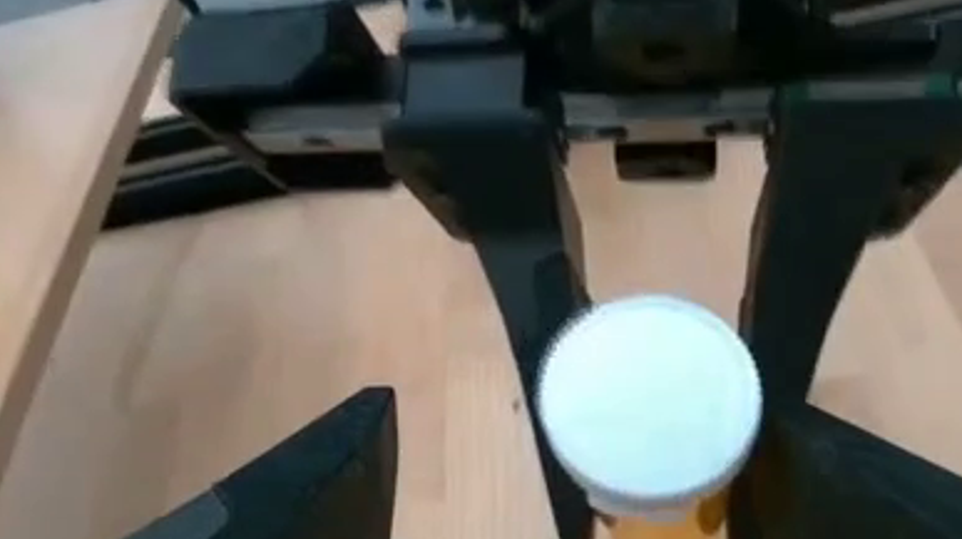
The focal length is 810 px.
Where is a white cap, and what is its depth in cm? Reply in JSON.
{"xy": [650, 391], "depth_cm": 9.3}
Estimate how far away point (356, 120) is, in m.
0.154
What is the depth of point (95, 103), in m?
0.344
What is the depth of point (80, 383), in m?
0.446
